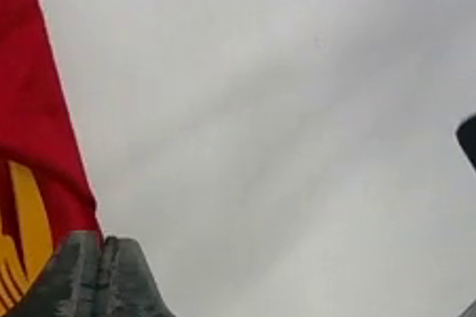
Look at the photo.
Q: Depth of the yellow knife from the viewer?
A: About 337 mm.
